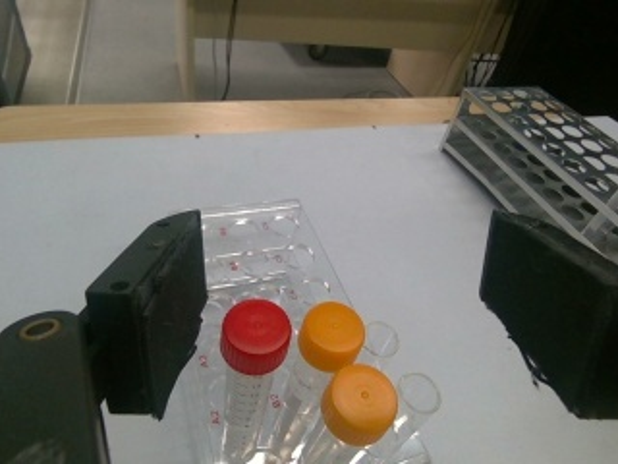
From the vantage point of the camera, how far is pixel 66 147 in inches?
14.19

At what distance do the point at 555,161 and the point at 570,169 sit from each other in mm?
20

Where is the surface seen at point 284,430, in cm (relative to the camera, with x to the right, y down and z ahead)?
(-0.9, 7.5, 15.9)

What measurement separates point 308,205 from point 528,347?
28.3 cm

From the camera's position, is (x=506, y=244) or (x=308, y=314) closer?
(x=506, y=244)

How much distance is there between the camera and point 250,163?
1.283ft

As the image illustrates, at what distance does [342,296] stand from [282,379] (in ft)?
0.183

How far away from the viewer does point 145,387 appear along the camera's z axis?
69mm

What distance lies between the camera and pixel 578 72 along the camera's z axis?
4.107ft

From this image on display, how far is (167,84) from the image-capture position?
1.865 metres

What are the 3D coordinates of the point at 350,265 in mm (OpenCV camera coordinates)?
(31, 26, 321)

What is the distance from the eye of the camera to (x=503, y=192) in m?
0.397

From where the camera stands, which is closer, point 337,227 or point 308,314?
point 308,314

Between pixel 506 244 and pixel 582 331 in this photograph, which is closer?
pixel 582 331

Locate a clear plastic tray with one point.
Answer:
(265,240)

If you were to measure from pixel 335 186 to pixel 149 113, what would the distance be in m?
0.231

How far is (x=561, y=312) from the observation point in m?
0.079

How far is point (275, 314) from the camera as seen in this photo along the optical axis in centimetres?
12.7
